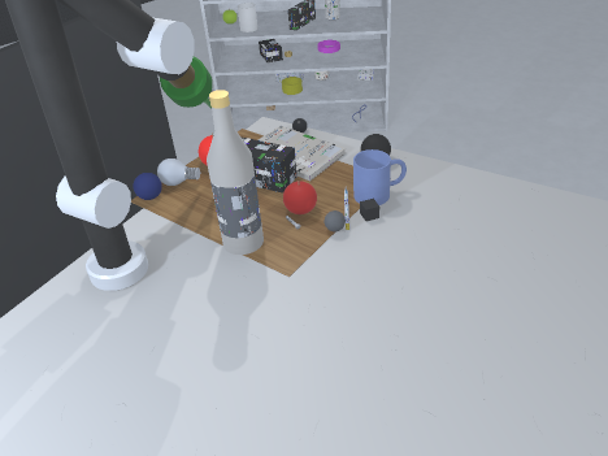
Prompt: In three-dimensional space, how far apart are the bulb at (176,172) and the book at (307,151)? No need to be exact.
Response: about 29 cm

Prompt: In three-dimensional space, how far apart are the bottle at (233,182) and the ball at (147,186)? No need to be exact.
Response: about 29 cm

Prompt: In three-dimensional space, how far apart are the spot at pixel (202,178) and the spot at pixel (53,168)? No need to be exact.
Response: about 41 cm

Prompt: In three-dimensional space, how far apart are the spot at pixel (74,35) and the spot at pixel (286,148)? No need to be exact.
Response: about 59 cm

Prompt: In three-dimensional space, how far apart are the spot at pixel (378,146) and the spot at pixel (400,179)? No need to be exact.
Response: about 10 cm

Prompt: How far does the book at (307,151) lie from the point of view of this shot? No need to be exact.
Response: about 129 cm

Prompt: what is distance of the bottle at (233,182) to the camera
No need to be exact.
Response: about 95 cm

Prompt: Looking at this photo, what's the depth of the bulb at (176,172)? No need to be exact.
Response: about 121 cm

